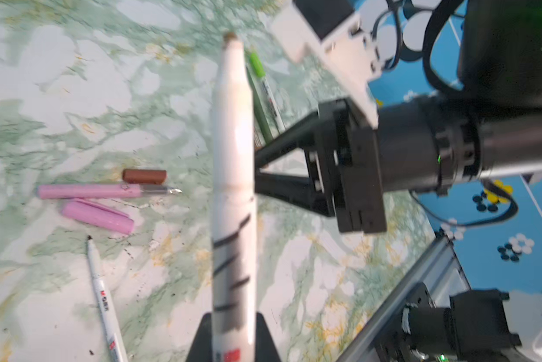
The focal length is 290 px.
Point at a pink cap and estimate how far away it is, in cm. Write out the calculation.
Position in the image: (80, 210)
Edge pixels: (65, 205), (133, 225)
Size in the image = √((133 - 65)² + (225 - 205)²) = 71 px
True size ≈ 5.6 cm
Depth = focal length × true size / size in the image = 290 × 5.6 / 71 = 22.9 cm
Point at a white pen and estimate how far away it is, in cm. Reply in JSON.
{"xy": [104, 297], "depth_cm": 23.1}
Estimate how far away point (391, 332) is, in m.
0.433
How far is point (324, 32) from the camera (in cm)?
17.6
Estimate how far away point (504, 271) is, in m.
0.622
